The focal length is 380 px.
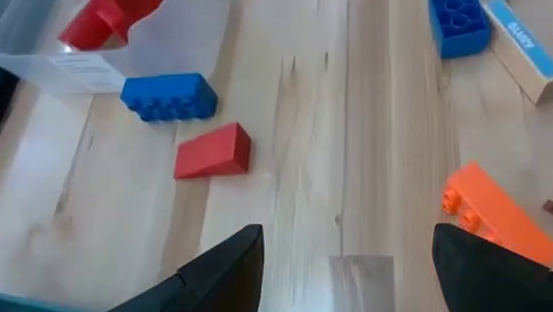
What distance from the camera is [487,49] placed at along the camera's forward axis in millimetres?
267

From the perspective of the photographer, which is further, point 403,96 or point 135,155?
point 135,155

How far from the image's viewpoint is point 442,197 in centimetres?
22.9

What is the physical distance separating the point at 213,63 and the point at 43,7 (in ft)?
0.649

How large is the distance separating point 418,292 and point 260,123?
0.165 metres

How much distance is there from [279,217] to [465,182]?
121 millimetres

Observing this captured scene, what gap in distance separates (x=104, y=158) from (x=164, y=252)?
105 mm

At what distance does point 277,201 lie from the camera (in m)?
0.264

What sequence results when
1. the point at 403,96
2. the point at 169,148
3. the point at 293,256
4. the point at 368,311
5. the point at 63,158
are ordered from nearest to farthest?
the point at 368,311, the point at 293,256, the point at 403,96, the point at 169,148, the point at 63,158

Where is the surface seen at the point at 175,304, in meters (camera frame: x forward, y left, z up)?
(0.063, 0.017, -0.024)

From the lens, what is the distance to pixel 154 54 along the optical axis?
31.0 cm

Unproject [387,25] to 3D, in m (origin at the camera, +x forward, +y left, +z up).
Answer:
(0.304, -0.090, 0.105)

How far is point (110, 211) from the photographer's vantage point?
11.82 inches

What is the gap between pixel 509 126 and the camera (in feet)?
0.782

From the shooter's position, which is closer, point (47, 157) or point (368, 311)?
point (368, 311)

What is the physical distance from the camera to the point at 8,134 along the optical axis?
0.371 meters

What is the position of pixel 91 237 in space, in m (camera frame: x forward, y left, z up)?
(0.295, 0.138, -0.062)

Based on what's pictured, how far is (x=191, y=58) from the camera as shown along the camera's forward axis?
341 millimetres

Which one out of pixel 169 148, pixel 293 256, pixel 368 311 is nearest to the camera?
pixel 368 311

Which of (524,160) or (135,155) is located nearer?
(524,160)

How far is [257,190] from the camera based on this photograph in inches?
10.71

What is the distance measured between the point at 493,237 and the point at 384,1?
215 mm

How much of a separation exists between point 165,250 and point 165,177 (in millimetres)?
57
